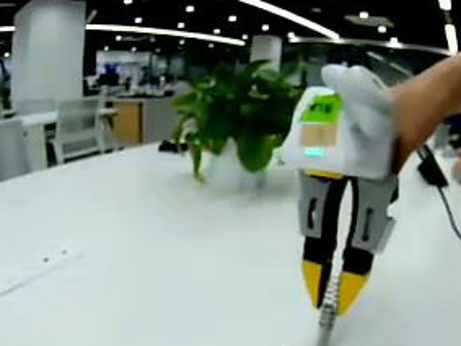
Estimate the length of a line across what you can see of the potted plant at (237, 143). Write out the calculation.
Actual span ≈ 26.9 cm
Opposite edges: (237, 69), (237, 188)
Span in pixels = 188 - 69 = 119 px
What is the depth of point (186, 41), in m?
5.67
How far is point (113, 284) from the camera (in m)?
0.41
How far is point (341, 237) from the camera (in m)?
0.60
